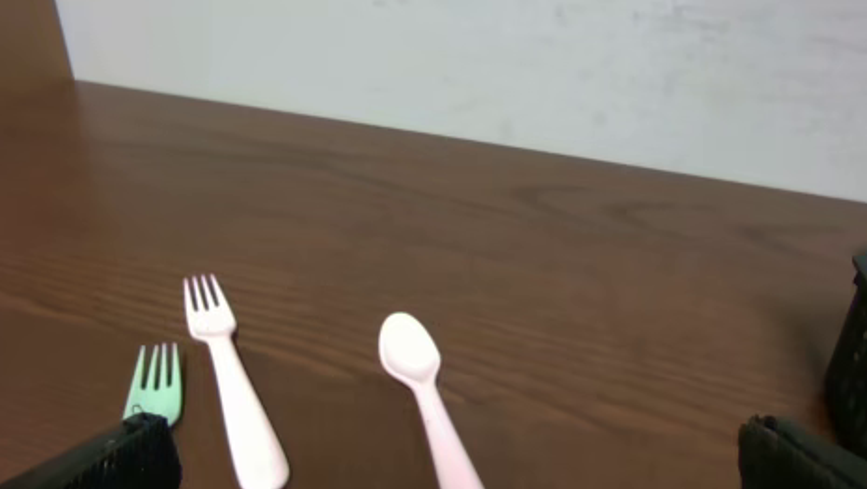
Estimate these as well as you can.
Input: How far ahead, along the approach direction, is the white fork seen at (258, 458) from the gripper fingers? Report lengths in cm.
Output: 13.3 centimetres
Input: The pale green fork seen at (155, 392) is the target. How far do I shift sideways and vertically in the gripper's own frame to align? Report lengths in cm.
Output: left: 15.0 centimetres and down: 13.4 centimetres
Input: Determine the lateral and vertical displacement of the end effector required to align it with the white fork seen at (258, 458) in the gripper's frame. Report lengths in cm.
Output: left: 8.9 centimetres and down: 14.2 centimetres
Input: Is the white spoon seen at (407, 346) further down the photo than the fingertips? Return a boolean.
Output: false
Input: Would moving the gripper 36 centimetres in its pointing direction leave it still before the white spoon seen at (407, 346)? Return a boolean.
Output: false
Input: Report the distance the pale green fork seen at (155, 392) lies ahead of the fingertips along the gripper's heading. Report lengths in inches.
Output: 6.6 inches
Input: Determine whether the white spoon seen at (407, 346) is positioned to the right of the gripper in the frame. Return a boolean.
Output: false
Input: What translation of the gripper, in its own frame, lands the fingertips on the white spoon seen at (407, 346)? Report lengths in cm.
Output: left: 2.5 centimetres, down: 13.6 centimetres and forward: 21.0 centimetres
